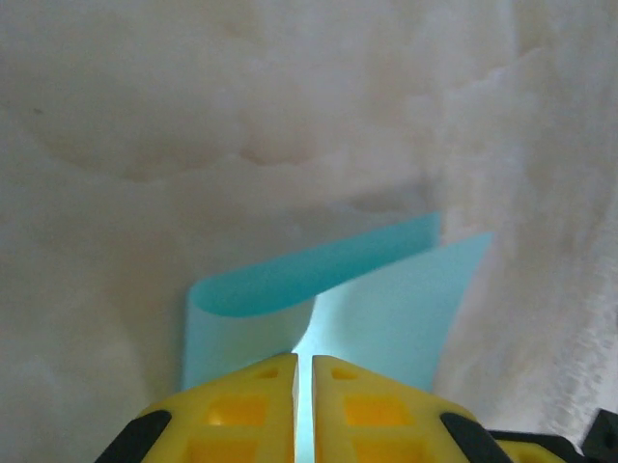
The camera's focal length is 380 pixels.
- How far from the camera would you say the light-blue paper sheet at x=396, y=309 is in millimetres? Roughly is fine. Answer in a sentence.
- The light-blue paper sheet at x=396, y=309 sits about 130 millimeters away.
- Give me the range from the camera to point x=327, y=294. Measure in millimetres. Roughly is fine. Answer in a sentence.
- The camera is 106 millimeters from point x=327, y=294.
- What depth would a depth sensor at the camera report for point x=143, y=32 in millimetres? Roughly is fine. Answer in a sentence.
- Point x=143, y=32 sits about 64 millimeters away.
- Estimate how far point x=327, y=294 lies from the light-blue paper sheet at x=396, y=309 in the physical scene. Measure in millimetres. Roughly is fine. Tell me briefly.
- roughly 36 millimeters
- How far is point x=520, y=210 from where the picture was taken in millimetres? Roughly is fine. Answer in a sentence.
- That's 176 millimeters.
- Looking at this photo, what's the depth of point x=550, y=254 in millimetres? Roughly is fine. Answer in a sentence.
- Point x=550, y=254 sits about 215 millimeters away.
